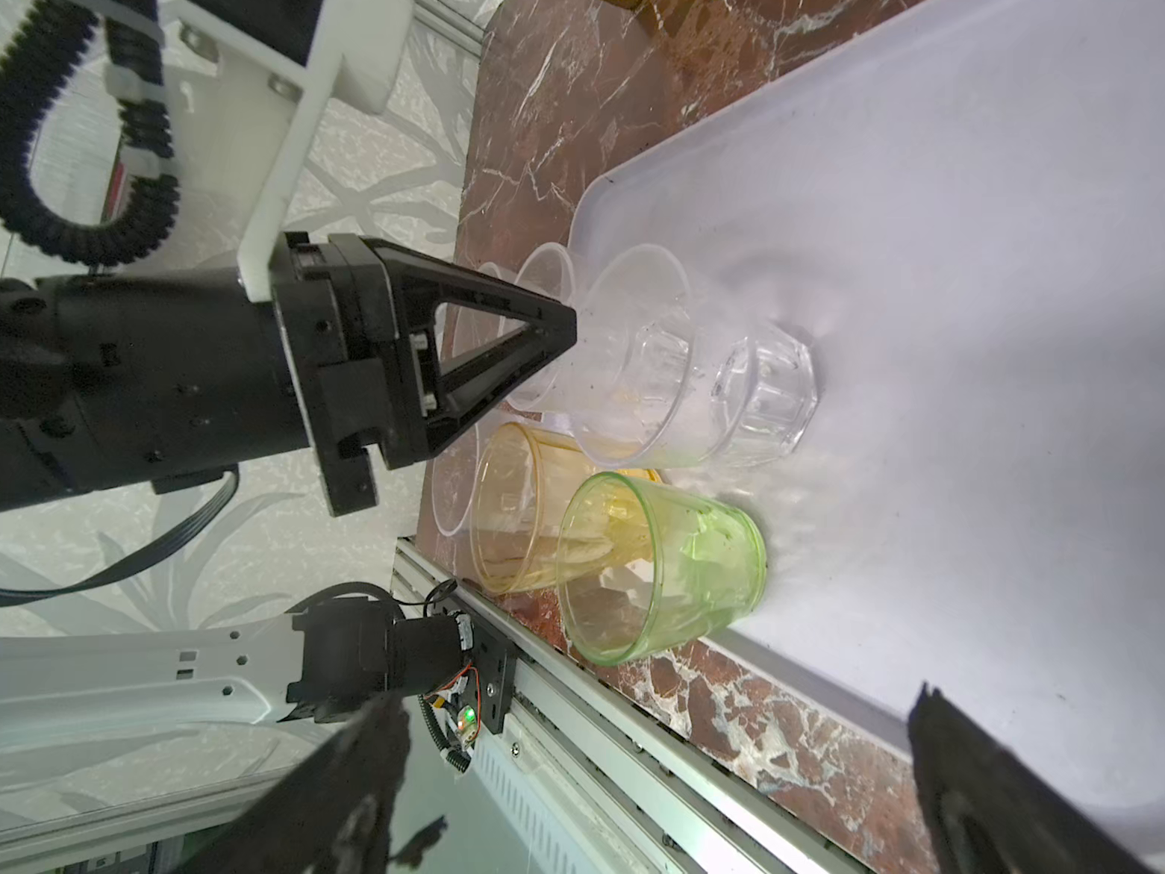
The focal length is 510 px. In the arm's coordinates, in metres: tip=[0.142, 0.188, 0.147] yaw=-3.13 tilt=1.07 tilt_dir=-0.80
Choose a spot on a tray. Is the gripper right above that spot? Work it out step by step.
Tray: at (1017, 200)
Going straight down, the gripper lands at: (950, 637)
Error right in the image: about 0.041 m
Error up in the image: about 0.143 m
Image right, in the arm's axes = (cos(yaw), sin(yaw)) = (cos(-3.13), sin(-3.13)) = (-1.000, -0.012)
Image up, in the arm's axes = (-sin(yaw), cos(yaw)) = (0.012, -1.000)
Move = error right * image right + error up * image up = 0.041 * (-1.000, -0.012) + 0.143 * (0.012, -1.000) = (-0.039, -0.143) m
New position = tip + move = (0.142, 0.188) + (-0.039, -0.143) = (0.103, 0.045) m
Length of the move = sqrt((-0.039)^2 + (-0.143)^2) = 0.148 m
Lined up (within 0.02 m)? 0.148 >= 0.02, so no
